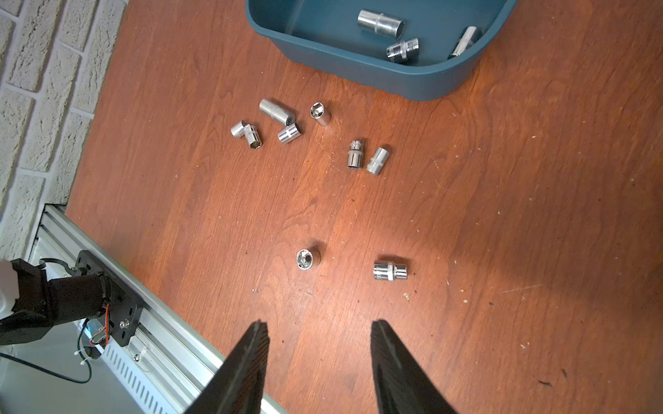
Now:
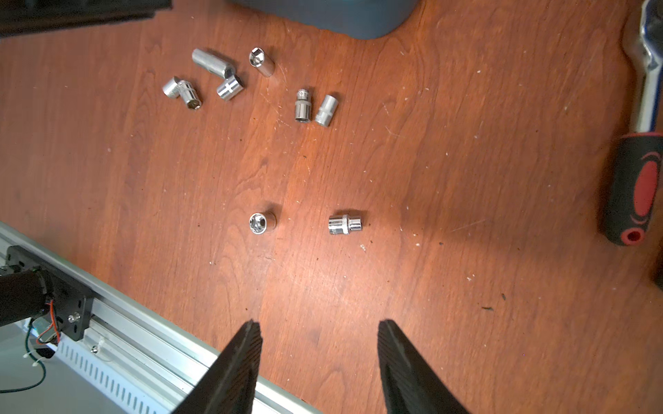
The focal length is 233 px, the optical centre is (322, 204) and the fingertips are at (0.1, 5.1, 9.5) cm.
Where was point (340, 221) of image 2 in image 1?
[385, 267]
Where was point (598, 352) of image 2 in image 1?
out of view
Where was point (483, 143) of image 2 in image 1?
[539, 206]
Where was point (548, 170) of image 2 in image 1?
[614, 241]
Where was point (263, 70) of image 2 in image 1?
[320, 120]
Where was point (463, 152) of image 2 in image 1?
[516, 213]
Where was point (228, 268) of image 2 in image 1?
[269, 297]
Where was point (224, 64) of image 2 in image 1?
[287, 113]
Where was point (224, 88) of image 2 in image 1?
[284, 133]
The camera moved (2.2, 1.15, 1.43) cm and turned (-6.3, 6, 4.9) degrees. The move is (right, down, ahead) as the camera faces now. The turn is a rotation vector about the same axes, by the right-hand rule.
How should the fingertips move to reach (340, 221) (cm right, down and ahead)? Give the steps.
Match in image 1: (385, 267)
Lens distortion: small
Corrected for the turn = (385, 267) rotated by (6.3, -6, -4.9) degrees = (362, 235)
Parallax in x = 362 - 340 = 22 px
Pixels from centre = 362 - 322 = 40 px
Depth = (focal length * move right - pixels from centre * move ahead) / parallax = (233 * 2.2 - 40 * 1.43) / 22 = (512.6 - 57.2) / 22 = 455.4 / 22 = 20.7 cm
Right of the camera = (x - centre x) * depth / focal length = (340 - 322) * 20.7 / 233 = 1.6 cm
Down from the camera = (y - centre y) * depth / focal length = (221 - 204) * 20.7 / 233 = 1.5 cm
Offset = (right, down, depth) - fingertips = (1.6, 1.5, 20.7) - (0.1, 5.1, 9.5) = (1.5, -3.6, 11.2) cm
Would closing now pinch that exact spot? no
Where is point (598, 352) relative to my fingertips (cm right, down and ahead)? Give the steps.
Match in image 1: out of view, so can't triangulate
Estimated depth: about 16.7 cm
Right of the camera: about 19.9 cm
Down from the camera: about 9.9 cm
Offset = (right, down, depth) - fingertips = (19.9, 9.9, 16.7) - (0.1, 5.1, 9.5) = (19.8, 4.8, 7.2) cm
Would closing now pinch that exact spot? no
